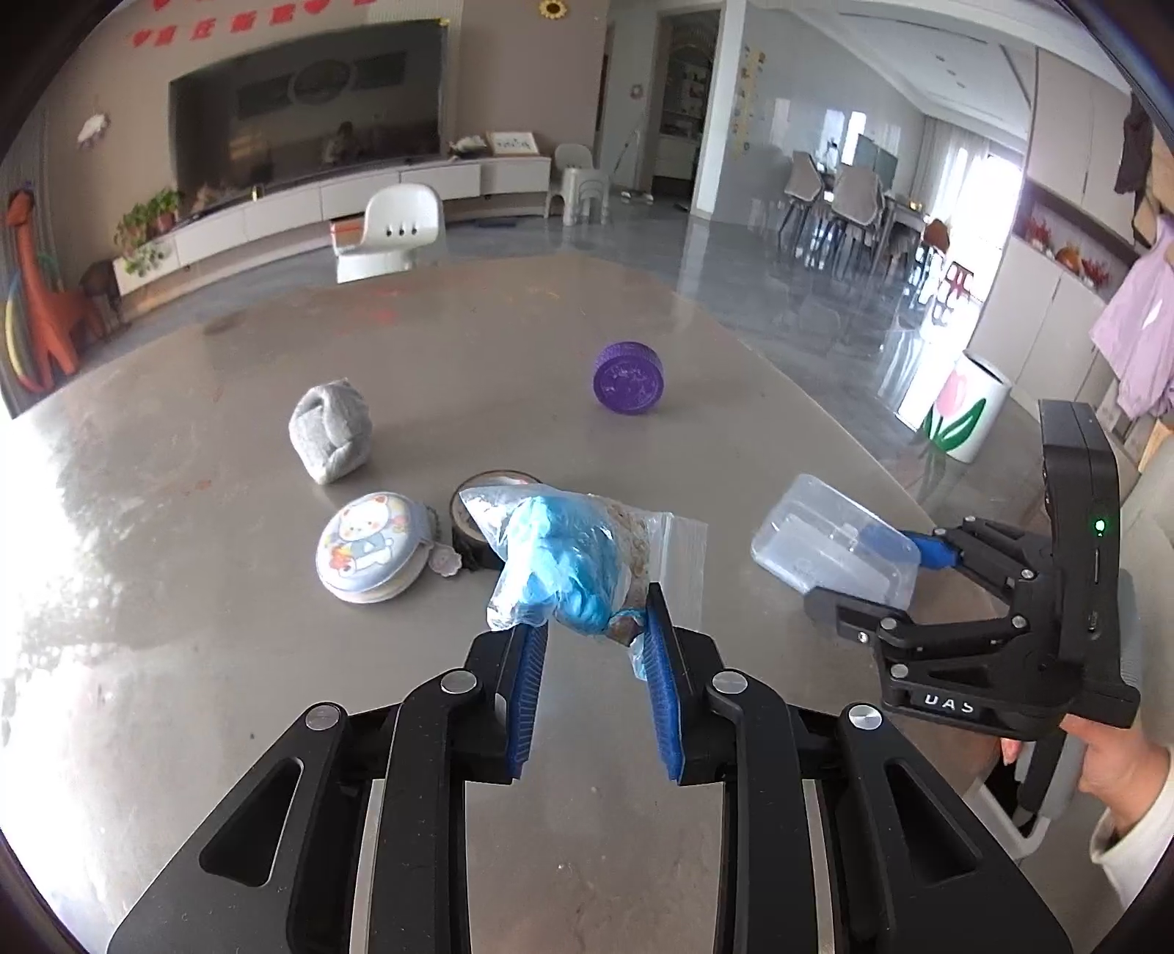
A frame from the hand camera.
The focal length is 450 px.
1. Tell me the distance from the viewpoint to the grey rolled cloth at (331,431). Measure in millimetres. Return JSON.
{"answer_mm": 206}
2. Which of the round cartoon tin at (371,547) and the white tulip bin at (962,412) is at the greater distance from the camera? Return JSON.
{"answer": "white tulip bin"}
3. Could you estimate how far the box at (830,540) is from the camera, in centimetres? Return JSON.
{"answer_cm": 20.2}
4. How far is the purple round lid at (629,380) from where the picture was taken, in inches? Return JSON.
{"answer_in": 11.1}
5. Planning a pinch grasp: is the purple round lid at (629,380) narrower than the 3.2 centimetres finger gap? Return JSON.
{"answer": false}
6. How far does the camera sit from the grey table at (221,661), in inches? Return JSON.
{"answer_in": 5.7}
